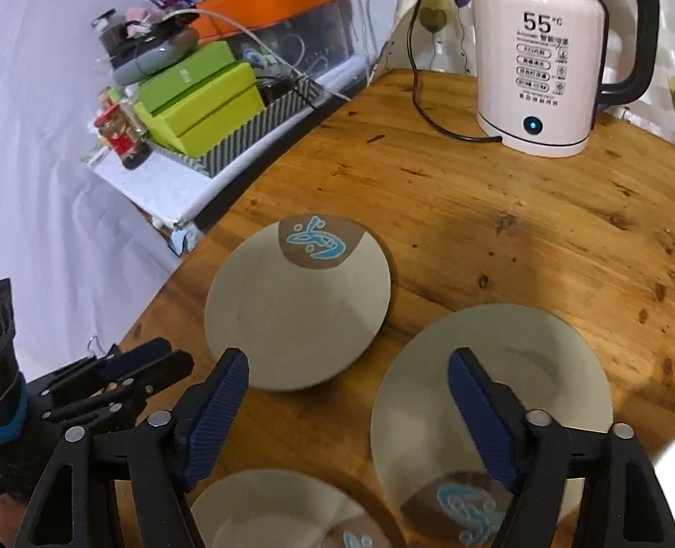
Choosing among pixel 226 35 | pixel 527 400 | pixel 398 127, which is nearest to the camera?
pixel 527 400

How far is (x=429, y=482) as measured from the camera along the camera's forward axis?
148 mm

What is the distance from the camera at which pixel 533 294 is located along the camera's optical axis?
20.4 centimetres

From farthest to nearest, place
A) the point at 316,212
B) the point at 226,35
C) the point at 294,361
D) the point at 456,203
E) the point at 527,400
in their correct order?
the point at 226,35, the point at 316,212, the point at 456,203, the point at 294,361, the point at 527,400

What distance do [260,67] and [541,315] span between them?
1.706ft

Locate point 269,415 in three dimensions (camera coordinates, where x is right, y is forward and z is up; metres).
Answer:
(-0.048, 0.210, -0.101)

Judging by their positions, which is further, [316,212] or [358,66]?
[358,66]

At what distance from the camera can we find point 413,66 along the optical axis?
1.196 ft

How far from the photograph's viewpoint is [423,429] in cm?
16.8

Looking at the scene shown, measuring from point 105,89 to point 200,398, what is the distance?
102.5cm

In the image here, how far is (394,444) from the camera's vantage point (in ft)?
0.538

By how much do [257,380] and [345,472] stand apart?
0.281ft

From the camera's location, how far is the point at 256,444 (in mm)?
200

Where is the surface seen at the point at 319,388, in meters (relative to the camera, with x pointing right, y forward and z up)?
(-0.013, 0.212, -0.079)

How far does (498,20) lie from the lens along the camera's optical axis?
0.635 ft

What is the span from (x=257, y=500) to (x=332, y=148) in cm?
35.7

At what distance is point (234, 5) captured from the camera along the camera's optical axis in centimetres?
35.1

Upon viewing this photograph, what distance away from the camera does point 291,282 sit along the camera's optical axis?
25.7 centimetres

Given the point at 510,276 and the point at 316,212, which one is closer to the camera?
the point at 510,276

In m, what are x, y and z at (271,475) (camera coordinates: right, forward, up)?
(-0.042, 0.172, -0.127)

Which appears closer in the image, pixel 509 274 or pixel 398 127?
pixel 509 274

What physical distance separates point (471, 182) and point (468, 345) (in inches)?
6.55

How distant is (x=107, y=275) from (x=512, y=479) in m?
1.229
